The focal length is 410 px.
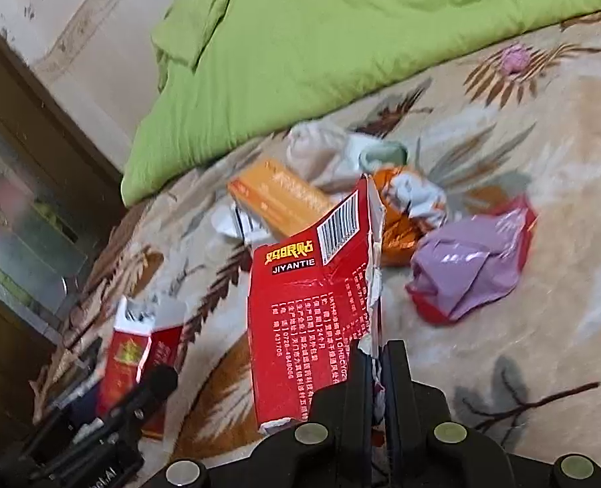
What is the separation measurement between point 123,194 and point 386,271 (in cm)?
75.1

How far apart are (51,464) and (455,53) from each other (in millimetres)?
549

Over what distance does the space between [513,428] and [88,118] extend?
1.400 m

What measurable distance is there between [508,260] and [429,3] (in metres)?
0.458

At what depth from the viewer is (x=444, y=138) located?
34.1cm

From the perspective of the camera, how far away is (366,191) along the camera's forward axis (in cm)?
15.1

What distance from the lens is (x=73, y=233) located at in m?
1.093

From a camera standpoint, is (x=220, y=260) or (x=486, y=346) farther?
(x=220, y=260)

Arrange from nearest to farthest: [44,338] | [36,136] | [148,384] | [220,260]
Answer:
[148,384] < [220,260] < [44,338] < [36,136]

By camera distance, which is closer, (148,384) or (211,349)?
(148,384)

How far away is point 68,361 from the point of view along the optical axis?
1.830ft

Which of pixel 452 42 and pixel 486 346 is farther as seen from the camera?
pixel 452 42

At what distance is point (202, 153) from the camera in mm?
691

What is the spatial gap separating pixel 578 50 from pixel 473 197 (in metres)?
0.208

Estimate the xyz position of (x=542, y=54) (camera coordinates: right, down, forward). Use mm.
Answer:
(242, -200, 337)

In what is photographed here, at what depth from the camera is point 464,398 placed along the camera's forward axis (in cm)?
17.1

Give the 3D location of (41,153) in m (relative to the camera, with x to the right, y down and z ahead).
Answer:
(-0.796, -0.266, 1.042)

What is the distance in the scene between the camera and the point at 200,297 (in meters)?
0.402

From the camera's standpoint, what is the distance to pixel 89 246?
112.6 cm

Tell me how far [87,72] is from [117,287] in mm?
893

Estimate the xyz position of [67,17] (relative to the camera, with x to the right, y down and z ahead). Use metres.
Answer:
(-0.756, -0.683, 0.982)

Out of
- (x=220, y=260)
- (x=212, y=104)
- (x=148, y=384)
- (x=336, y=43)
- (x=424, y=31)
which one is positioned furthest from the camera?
(x=212, y=104)

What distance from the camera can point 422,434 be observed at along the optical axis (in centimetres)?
7.7
